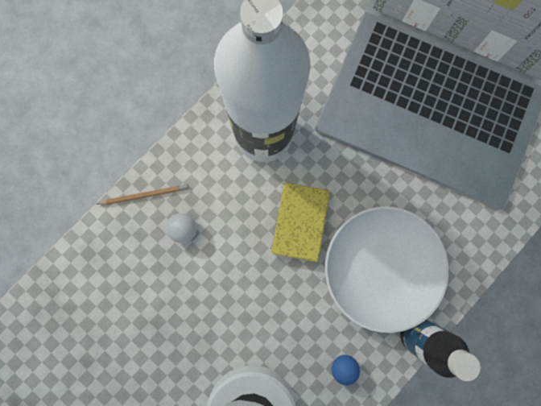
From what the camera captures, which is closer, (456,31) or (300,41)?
(300,41)

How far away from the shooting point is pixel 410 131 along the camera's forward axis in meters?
0.563

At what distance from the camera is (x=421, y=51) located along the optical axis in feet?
1.883

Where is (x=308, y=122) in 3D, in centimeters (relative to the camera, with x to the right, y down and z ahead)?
(6.0, -12.5, 57.5)

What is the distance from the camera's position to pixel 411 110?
1.855ft

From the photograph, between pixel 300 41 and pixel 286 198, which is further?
pixel 286 198

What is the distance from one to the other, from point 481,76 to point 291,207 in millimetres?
357

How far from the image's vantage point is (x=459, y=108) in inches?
22.31

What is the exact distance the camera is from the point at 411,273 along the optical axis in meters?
0.551

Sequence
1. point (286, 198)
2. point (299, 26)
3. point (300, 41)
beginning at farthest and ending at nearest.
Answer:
point (299, 26)
point (286, 198)
point (300, 41)

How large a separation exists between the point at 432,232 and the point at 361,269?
0.114 m

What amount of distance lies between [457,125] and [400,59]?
13.3 centimetres

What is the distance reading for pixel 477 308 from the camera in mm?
1199

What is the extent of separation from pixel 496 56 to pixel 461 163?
170 mm

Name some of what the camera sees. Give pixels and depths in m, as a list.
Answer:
- bottle (441, 350): 0.441 m
- sponge (300, 221): 0.536 m
- ball (345, 370): 0.506 m

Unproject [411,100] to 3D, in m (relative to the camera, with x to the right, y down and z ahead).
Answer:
(0.216, -0.157, 0.568)

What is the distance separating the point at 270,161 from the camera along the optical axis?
1.867 feet

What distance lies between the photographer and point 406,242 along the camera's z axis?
553 millimetres
